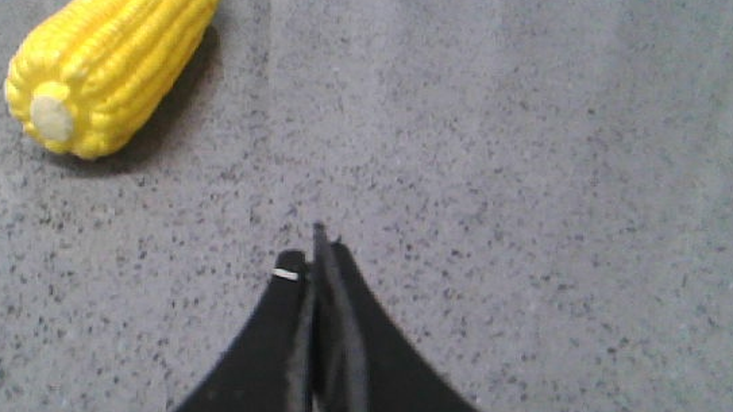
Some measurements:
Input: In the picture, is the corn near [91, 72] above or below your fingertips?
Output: In the picture, the corn near [91, 72] is above the fingertips.
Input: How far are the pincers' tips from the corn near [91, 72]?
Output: The fingertips are 0.139 m from the corn near [91, 72].
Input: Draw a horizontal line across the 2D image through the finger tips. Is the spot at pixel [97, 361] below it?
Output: Yes.
